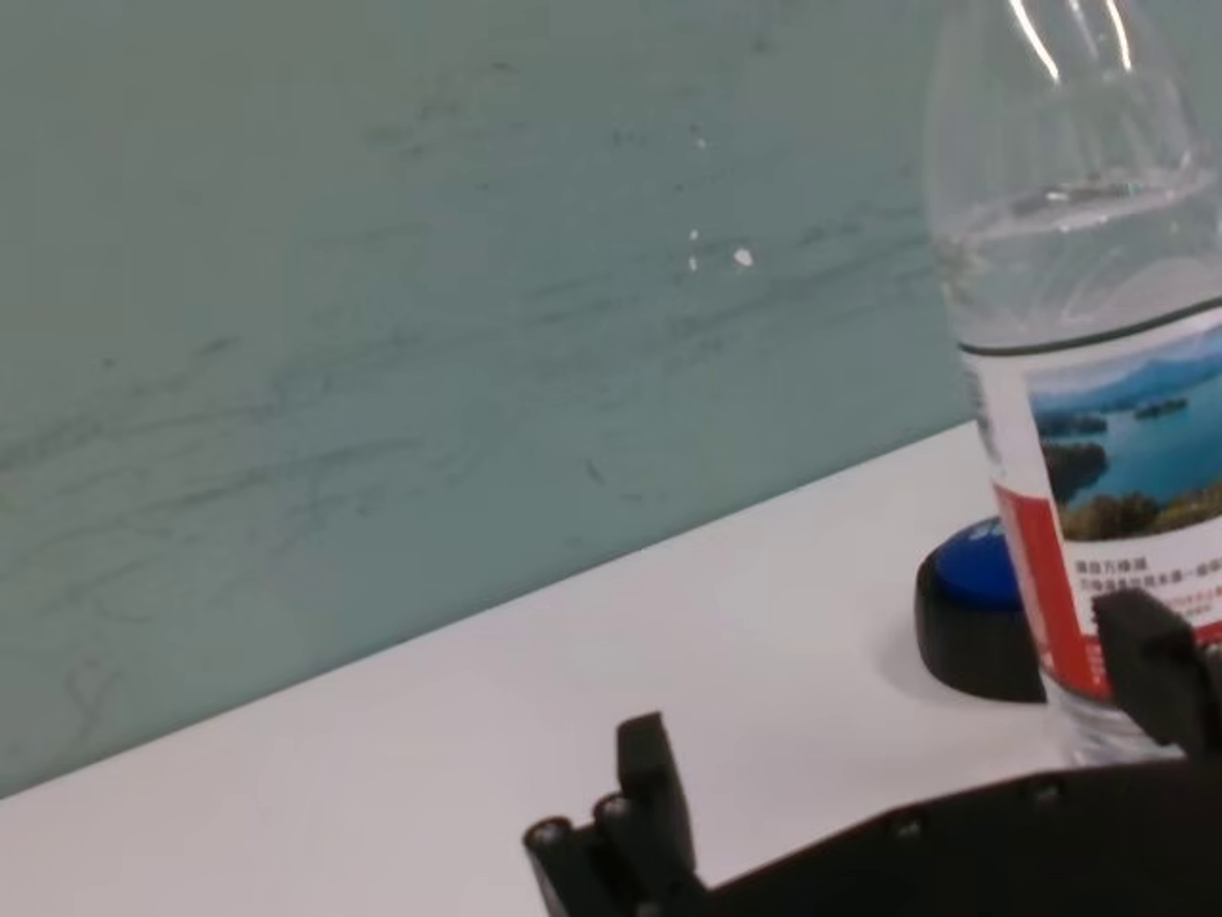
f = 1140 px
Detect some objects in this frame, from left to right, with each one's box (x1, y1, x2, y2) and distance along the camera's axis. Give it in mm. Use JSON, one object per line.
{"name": "blue and black button", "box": [916, 520, 1044, 703], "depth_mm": 354}
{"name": "clear plastic water bottle", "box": [926, 0, 1222, 764], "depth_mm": 239}

